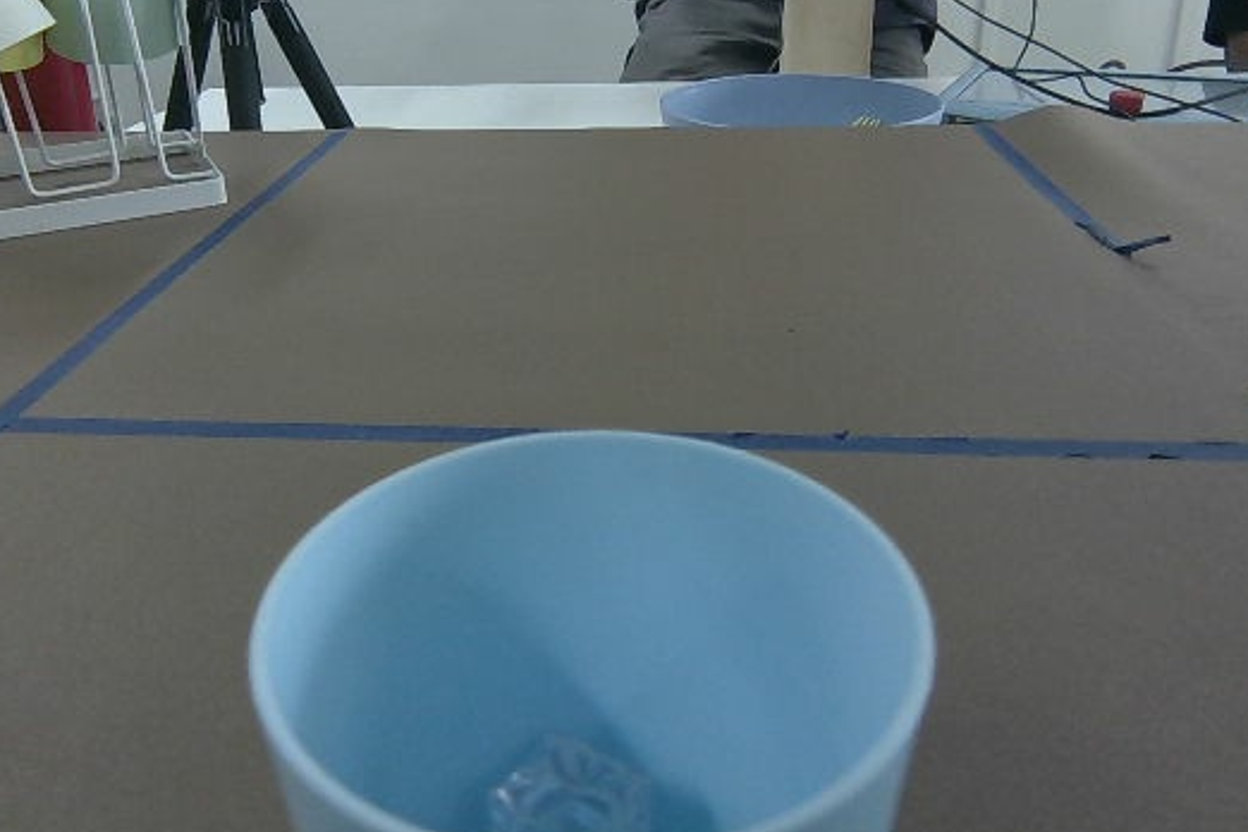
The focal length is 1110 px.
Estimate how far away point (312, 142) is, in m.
0.697
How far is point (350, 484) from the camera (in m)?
0.314
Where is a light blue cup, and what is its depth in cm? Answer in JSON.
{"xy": [668, 603], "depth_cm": 16.4}
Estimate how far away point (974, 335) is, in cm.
39.4
